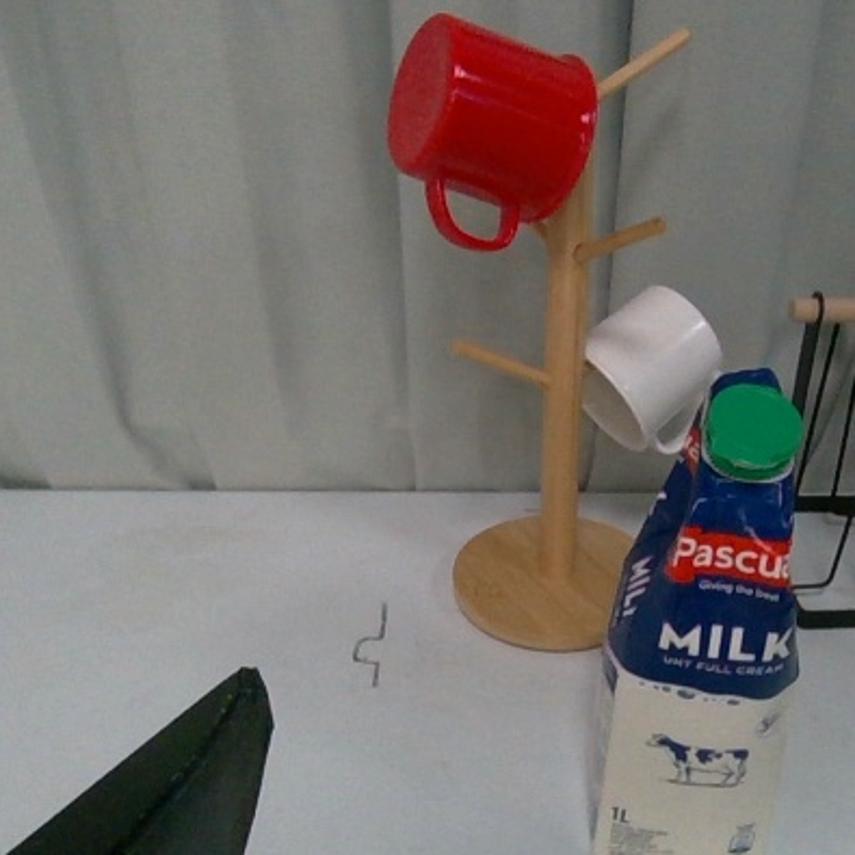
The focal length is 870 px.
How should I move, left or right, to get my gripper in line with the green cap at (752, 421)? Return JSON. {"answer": "right"}
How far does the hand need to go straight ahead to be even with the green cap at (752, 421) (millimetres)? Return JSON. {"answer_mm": 173}
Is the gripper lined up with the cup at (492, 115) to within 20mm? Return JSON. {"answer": false}
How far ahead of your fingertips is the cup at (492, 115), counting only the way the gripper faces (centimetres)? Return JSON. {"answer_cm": 29.9}
